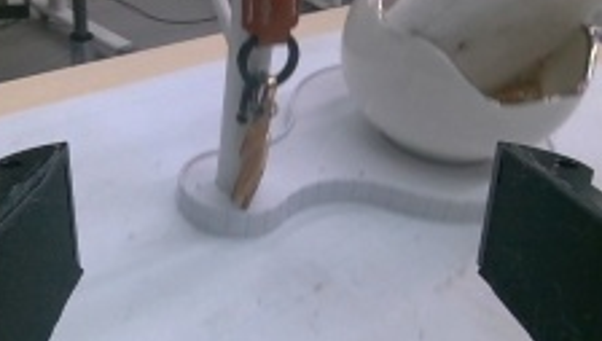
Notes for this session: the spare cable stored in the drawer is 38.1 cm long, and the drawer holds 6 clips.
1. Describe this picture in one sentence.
Two dark gripper jaws frame a white tabletop holding a pale post with a key ring hanging by it, a rounded white bowl, and a low, wavy grey rim.
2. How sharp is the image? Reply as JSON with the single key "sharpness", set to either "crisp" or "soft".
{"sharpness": "soft"}
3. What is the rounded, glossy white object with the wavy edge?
An egg-shaped bowl
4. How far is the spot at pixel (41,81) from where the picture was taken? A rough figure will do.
Around 38cm
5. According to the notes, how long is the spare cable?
The spare cable is 38.1 cm long.
